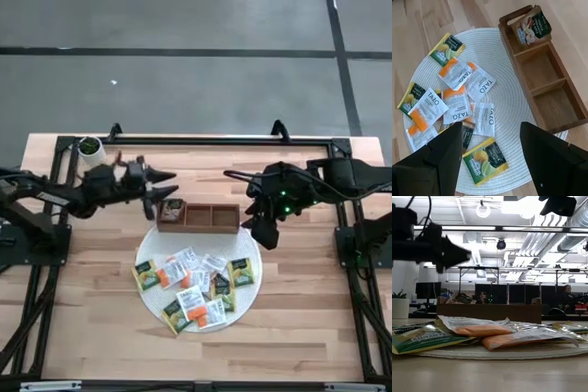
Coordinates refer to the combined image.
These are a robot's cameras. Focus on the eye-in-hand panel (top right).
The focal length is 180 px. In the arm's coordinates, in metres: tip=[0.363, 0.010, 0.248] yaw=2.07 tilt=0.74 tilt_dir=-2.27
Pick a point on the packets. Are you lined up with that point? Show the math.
Packets: pixel (459, 103)
Spot straight below the gripper: (524, 148)
Gap right in the image ≈ -0.128 m
Gap up in the image ≈ 0.094 m
Image right, in the arm's axes = (cos(yaw), sin(yaw)) = (cos(2.07), sin(2.07)) = (-0.479, 0.878)
Image up, in the arm's axes = (-sin(yaw), cos(yaw)) = (-0.878, -0.479)
Move = gap right × image right + gap up × image up = -0.128 × (-0.479, 0.878) + 0.094 × (-0.878, -0.479) = (-0.021, -0.157) m
Target = tip + move = (0.363, 0.010) + (-0.021, -0.157) = (0.342, -0.147) m
Distance to move = √((-0.021)² + (-0.157)²) = 0.158 m
Lined up (within 0.02 m)? 0.158 ≥ 0.02, so no
